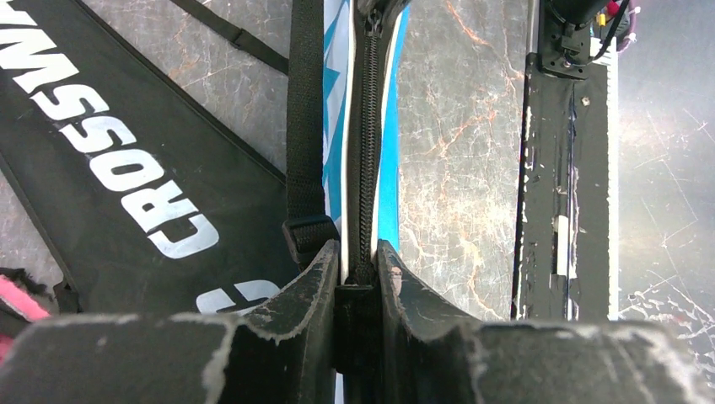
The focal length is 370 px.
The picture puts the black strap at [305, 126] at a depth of 17.4 cm.
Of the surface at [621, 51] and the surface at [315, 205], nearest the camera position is the surface at [315, 205].
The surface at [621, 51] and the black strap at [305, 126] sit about 53.0 cm from each other.
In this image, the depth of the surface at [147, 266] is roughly 32.2 cm.
